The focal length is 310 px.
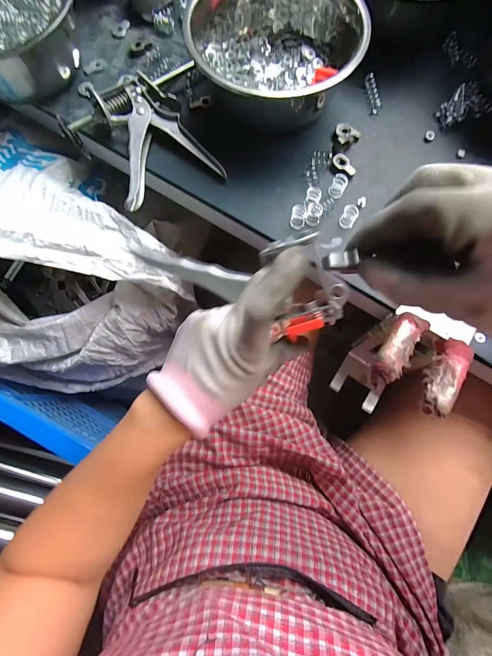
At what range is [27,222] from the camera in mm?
335

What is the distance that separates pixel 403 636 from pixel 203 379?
31.0cm

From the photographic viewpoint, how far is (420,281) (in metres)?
0.159

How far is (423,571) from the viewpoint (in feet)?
1.086

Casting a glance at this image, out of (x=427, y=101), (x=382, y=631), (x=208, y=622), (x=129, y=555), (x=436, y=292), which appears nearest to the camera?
(x=436, y=292)

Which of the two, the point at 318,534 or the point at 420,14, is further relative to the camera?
the point at 420,14

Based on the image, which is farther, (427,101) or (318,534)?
(427,101)

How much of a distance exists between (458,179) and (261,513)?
0.332 meters

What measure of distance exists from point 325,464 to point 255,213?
295 mm

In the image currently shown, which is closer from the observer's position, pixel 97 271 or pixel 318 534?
pixel 318 534

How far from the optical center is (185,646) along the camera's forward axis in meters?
0.179

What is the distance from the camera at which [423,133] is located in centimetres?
37.0

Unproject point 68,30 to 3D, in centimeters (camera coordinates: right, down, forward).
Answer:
(-20.0, -33.6, 34.9)

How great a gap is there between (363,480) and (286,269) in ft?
1.091

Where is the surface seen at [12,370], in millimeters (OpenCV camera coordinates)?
(-362, 66, 481)

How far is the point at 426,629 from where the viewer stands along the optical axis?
12.12 inches

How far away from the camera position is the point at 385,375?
273 mm

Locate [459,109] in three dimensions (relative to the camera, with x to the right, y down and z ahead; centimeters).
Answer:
(24.8, -25.4, 36.0)

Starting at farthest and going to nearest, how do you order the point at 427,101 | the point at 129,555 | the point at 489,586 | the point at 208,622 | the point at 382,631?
the point at 489,586
the point at 427,101
the point at 129,555
the point at 382,631
the point at 208,622

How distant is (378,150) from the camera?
36.8 cm

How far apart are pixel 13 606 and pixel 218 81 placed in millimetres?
472

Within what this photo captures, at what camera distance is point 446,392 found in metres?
0.267

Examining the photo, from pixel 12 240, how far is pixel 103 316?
13.7cm
